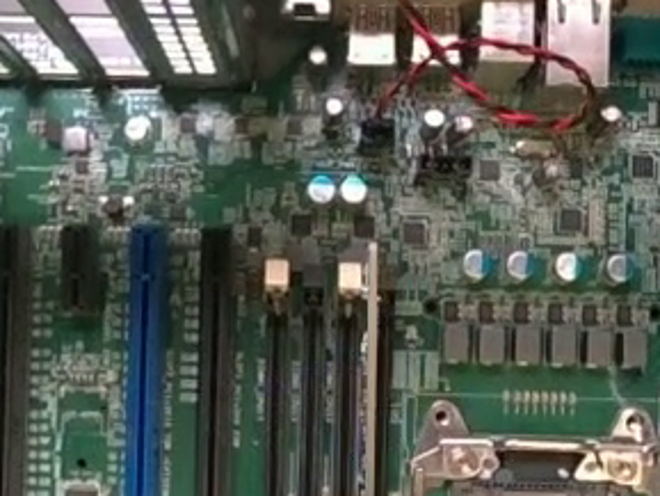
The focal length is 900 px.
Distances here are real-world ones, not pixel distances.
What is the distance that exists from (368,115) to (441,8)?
35mm

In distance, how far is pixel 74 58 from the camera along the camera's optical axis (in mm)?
253

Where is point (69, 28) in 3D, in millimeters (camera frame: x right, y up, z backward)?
(-66, 55, -230)

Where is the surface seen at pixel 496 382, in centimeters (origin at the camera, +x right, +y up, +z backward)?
(4.9, -4.0, -26.5)

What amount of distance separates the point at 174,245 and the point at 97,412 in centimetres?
5.5

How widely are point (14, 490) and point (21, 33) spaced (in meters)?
0.129

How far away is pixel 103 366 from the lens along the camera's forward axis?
10.40 inches

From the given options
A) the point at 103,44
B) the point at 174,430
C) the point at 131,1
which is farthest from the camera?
the point at 174,430

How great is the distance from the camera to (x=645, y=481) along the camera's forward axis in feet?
0.857

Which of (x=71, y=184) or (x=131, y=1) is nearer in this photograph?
(x=131, y=1)

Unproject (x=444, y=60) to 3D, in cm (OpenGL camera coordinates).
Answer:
(3.1, 5.1, -25.7)

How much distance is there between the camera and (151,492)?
0.253 m

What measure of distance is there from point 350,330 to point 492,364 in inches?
1.69

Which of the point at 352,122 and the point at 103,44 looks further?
the point at 352,122

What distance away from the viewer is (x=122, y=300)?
0.267m

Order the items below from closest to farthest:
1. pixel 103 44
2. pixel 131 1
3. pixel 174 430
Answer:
pixel 131 1 → pixel 103 44 → pixel 174 430

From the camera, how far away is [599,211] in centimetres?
27.2

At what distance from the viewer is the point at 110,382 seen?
263 mm

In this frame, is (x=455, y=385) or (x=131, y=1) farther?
(x=455, y=385)

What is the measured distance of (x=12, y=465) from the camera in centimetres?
25.7

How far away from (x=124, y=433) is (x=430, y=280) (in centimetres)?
10.1

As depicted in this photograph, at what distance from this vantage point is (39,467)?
0.260 meters

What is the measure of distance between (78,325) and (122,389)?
23 millimetres
